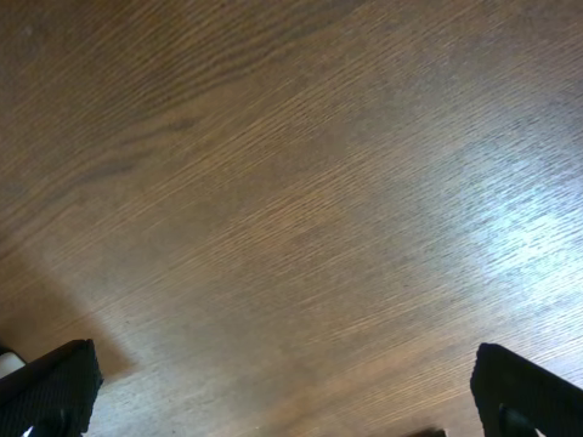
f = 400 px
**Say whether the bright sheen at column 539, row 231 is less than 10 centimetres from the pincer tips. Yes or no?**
no

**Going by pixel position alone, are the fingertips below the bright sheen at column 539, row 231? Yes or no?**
yes

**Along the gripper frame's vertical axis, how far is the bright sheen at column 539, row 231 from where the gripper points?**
down: 4.3 centimetres

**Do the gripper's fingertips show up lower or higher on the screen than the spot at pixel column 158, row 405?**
higher

